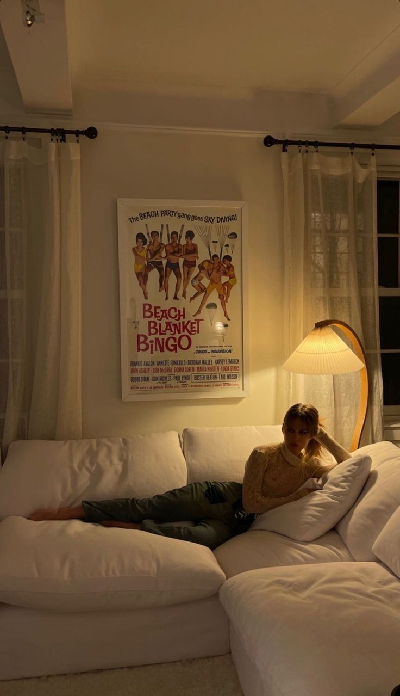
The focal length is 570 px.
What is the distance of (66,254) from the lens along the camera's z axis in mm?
3117

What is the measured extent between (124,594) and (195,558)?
30cm

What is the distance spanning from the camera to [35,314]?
318 cm

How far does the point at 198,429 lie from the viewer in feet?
10.2

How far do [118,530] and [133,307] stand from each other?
132 centimetres

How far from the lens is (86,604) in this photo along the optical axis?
212cm

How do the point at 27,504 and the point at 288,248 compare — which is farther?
the point at 288,248

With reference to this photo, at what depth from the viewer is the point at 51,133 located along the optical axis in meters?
3.11

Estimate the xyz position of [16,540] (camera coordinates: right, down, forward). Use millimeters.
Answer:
(-737, 771, 2293)

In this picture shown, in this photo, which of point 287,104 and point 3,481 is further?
point 287,104

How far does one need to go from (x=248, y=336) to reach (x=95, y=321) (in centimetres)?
89

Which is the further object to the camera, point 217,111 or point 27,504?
point 217,111

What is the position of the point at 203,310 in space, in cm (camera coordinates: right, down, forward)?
(2, -22, 336)

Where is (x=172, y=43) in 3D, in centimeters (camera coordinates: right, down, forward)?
(-13, -149, 279)

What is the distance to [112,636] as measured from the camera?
7.16ft

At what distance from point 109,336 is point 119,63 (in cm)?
145

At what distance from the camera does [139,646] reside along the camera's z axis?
7.23ft

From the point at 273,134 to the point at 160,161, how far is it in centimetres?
70

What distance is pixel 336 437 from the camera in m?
3.38

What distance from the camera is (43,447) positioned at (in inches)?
115

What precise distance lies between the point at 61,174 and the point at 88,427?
4.63 feet
